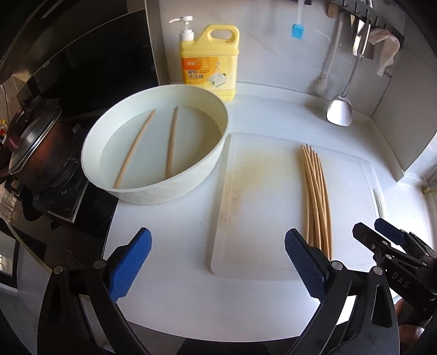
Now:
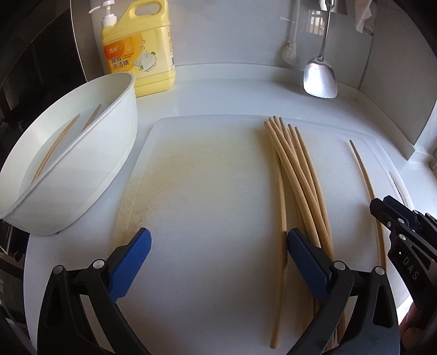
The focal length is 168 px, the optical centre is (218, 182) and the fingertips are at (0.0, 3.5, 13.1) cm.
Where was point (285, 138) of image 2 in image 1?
[311, 162]
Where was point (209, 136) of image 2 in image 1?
[268, 152]
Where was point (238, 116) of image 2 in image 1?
[284, 140]
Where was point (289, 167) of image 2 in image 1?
[311, 184]
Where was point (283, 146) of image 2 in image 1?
[309, 167]
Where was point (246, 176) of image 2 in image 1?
[287, 187]
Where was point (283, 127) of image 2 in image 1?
[310, 153]
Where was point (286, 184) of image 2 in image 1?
[310, 196]
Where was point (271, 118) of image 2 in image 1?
[304, 145]
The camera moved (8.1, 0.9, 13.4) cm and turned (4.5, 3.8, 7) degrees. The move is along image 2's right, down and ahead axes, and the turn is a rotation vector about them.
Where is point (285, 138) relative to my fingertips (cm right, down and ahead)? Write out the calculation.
Same point in image 1: (311, 162)
Lens distortion: too large to triangulate
Estimated depth ~ 17.0 cm
Right of the camera ~ 7.4 cm
Down from the camera ~ -4.8 cm
From the fingertips = (right, down, depth) - fingertips = (7.4, -4.8, 17.0) - (0.0, 3.5, 13.1) = (7.4, -8.3, 3.9) cm
Would closing now pinch that exact spot? no
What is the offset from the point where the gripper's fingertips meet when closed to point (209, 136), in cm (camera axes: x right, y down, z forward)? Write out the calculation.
Same point in image 1: (268, 152)
Lens distortion: too large to triangulate
Estimated depth ~ 18.4 cm
Right of the camera ~ -1.0 cm
Down from the camera ~ -5.3 cm
From the fingertips = (right, down, depth) - fingertips = (-1.0, -5.3, 18.4) - (0.0, 3.5, 13.1) = (-1.0, -8.8, 5.3) cm
Would closing now pinch that exact spot? no
